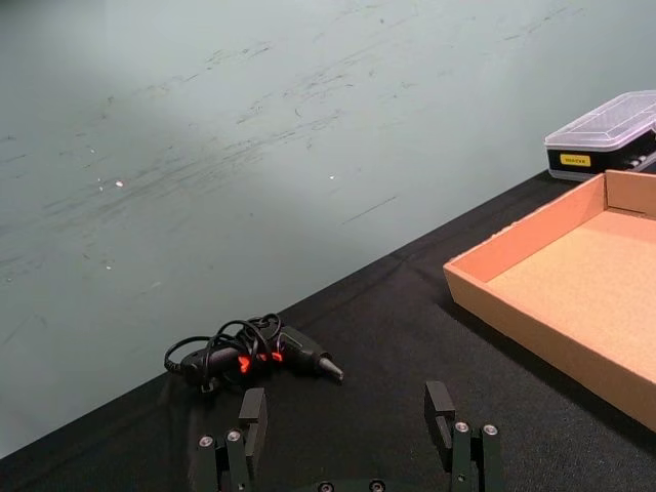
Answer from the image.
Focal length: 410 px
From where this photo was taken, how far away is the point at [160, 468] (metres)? 0.311 metres.
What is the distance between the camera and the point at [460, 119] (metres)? 0.759 metres.
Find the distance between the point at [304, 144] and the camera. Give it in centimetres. 68.4 centimetres.
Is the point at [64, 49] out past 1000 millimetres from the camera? No.
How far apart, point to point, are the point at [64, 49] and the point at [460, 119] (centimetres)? 64.8 centimetres.
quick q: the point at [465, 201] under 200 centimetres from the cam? Yes.
